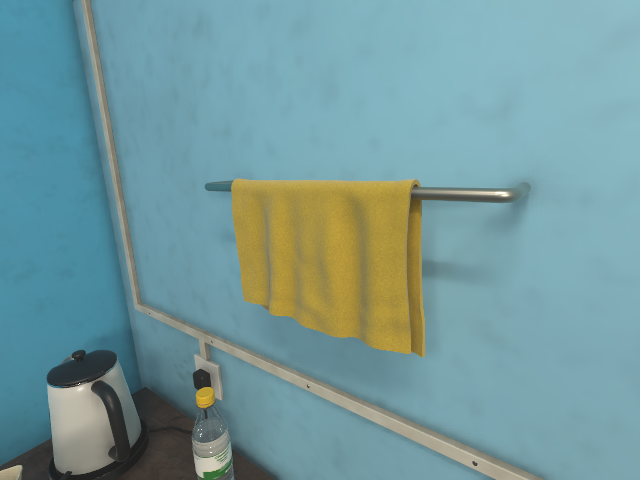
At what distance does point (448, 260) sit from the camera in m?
0.381

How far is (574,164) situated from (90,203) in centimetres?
96.0

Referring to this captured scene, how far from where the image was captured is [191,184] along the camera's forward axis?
2.112 feet

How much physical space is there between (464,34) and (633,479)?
1.473 feet

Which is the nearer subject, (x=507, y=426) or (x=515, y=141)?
(x=515, y=141)

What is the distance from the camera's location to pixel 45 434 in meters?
0.821

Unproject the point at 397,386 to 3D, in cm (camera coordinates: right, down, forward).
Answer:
(10.4, 19.7, 45.8)

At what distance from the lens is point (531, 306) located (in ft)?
1.119

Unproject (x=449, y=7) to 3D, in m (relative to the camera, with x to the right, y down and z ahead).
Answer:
(0.125, -0.225, 0.330)

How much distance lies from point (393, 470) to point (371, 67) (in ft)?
1.777

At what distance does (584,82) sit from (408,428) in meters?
0.424

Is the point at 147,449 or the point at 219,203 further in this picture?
the point at 147,449

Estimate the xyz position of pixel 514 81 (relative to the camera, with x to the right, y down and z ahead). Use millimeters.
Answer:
(177, -144, 311)

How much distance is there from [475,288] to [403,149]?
0.172 m

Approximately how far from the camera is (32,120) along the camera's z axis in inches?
29.06

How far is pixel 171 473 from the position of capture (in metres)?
0.686

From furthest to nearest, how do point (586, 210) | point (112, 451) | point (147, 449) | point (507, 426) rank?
1. point (147, 449)
2. point (112, 451)
3. point (507, 426)
4. point (586, 210)

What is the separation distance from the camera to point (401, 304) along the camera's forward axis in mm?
337

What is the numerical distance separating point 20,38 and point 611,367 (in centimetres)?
111.0

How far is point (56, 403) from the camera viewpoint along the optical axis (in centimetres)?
63.7

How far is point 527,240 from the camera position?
13.03 inches

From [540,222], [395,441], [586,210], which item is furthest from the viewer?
[395,441]
